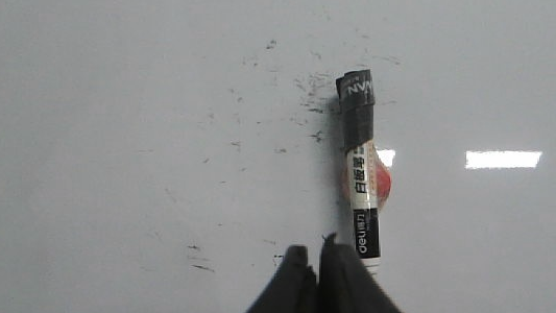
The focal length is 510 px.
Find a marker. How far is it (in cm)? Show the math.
Pixel: (354, 87)
Endpoints: (352, 71), (375, 270)
Span in the image = sqrt((375 - 352)**2 + (270 - 71)**2) = 200 px
Physical span ~ 11.7 cm
Distance from the camera = focal length * physical span / span in the image = 510 * 11.7 / 200 = 29.8 cm
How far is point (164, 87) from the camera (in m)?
0.323
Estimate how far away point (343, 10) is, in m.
0.323
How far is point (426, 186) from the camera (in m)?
0.315
